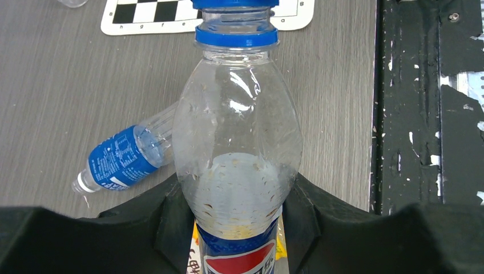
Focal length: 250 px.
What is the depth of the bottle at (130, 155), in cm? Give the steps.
Actual size ≈ 6.2 cm
Opposite edges: (117, 133), (144, 177)
Apparent size = √((144 − 117)² + (177 − 133)²) = 52 px
Depth = focal length × actual size ÷ apparent size = 250 × 6.2 ÷ 52 = 29.8 cm
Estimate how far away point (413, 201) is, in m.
0.27
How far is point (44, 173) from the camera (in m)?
0.37
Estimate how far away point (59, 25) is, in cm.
42.9
